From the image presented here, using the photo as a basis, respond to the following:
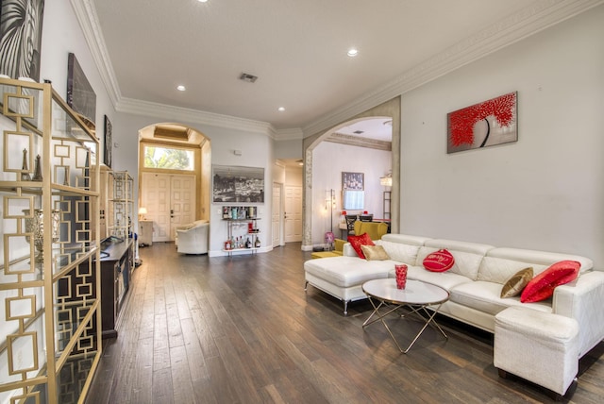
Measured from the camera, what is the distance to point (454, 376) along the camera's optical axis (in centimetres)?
212

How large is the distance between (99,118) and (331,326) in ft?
14.7

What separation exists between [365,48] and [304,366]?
12.7 ft

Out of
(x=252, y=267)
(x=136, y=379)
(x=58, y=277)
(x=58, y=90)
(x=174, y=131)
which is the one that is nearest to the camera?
(x=58, y=277)

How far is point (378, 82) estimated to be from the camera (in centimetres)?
482

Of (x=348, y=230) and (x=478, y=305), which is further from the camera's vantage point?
(x=348, y=230)

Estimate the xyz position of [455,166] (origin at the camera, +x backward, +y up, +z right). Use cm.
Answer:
(-386, 50, 216)

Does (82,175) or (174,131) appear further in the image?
(174,131)

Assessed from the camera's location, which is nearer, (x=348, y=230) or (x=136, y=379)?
(x=136, y=379)

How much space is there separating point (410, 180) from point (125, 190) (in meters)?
4.85

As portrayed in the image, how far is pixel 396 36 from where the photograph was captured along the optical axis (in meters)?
3.49

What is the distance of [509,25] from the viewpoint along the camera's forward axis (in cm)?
318

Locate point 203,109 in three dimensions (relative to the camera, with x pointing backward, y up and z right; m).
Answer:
(-6.38, 2.14, -2.29)

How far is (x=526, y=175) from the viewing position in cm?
314

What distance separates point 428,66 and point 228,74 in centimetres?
315

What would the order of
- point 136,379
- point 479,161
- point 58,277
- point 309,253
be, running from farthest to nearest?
point 309,253 > point 479,161 > point 136,379 > point 58,277

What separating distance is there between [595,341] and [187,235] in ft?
22.9

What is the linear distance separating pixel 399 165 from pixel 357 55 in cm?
190

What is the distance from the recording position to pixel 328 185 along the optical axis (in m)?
8.46

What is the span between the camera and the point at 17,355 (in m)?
1.60

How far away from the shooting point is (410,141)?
14.9ft

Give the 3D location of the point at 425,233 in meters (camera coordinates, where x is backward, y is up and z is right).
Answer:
(-4.26, -0.49, 1.91)

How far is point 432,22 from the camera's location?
3225mm
